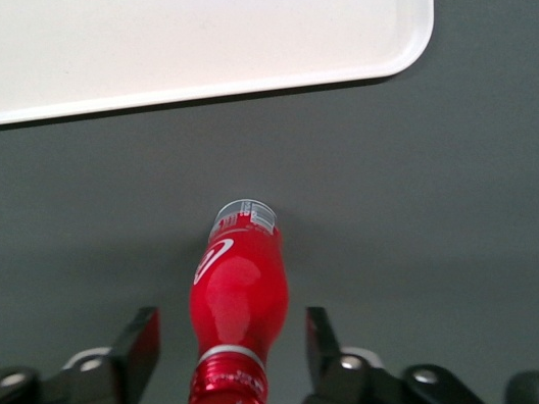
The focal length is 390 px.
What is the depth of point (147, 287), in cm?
32.3
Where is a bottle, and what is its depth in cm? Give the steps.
Position in the image: (239, 293)
Opposite edges: (191, 316), (283, 317)
Span in pixels = sqrt((283 - 191)^2 + (317 - 316)^2) = 92 px
True span ≈ 4.5 cm
Distance from the camera = focal length * true span / span in pixels = 390 * 4.5 / 92 = 19.1 cm
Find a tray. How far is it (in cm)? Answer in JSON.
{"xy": [39, 31], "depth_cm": 27.4}
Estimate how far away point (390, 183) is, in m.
0.30
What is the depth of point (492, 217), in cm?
30.6
